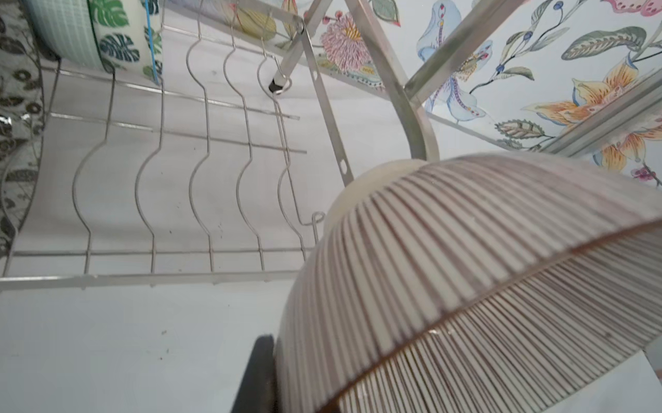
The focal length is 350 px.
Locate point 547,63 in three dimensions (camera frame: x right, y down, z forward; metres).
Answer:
(0.336, -0.216, 0.582)

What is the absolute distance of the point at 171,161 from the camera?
28.1 centimetres

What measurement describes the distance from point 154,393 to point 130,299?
0.05 meters

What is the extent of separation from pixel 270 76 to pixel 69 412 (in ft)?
1.13

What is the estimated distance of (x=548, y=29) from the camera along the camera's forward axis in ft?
1.75

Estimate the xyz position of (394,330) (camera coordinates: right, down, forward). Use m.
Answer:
(0.009, 0.017, 0.058)

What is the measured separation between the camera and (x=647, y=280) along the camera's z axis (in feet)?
0.34

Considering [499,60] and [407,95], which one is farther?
[499,60]

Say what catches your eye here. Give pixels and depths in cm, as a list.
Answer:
- pinkish ribbed bowl [492, 279]: 5.6 cm

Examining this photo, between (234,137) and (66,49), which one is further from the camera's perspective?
(234,137)

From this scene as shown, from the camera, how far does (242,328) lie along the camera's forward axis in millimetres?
255

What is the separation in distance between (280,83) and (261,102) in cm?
3.4

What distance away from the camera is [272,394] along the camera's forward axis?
0.259ft

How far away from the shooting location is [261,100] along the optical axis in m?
0.38

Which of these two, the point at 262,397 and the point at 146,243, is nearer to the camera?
the point at 262,397

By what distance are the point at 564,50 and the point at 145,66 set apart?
61.2cm

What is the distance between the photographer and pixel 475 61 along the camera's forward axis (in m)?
0.57

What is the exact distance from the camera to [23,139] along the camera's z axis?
6.90 inches
